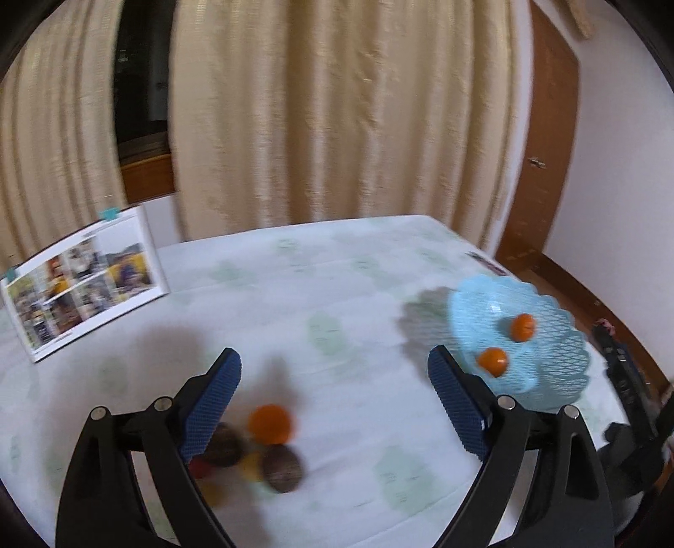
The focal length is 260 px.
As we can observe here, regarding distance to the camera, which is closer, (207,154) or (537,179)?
(207,154)

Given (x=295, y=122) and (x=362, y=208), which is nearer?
(x=295, y=122)

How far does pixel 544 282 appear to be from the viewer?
178.7 cm

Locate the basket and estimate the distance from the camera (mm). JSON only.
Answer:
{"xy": [547, 366], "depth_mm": 238}

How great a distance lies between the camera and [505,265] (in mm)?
1612

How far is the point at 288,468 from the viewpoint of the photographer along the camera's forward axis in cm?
14.9

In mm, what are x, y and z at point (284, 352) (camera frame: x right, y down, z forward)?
(-54, 81, 274)

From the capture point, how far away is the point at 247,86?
42.5 cm

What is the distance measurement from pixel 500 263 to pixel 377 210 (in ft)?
4.066

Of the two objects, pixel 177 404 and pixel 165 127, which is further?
pixel 165 127

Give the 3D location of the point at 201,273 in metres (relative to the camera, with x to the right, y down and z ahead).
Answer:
(-0.213, -0.007, 0.379)

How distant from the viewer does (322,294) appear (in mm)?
357

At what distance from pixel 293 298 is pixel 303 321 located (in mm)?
45

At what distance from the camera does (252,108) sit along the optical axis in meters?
0.448

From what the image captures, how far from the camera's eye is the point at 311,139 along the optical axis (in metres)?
0.545

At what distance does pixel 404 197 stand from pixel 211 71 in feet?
2.351

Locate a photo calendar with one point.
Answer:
(82, 280)

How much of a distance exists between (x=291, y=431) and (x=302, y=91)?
651mm

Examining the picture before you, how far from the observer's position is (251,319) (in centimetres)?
31.1
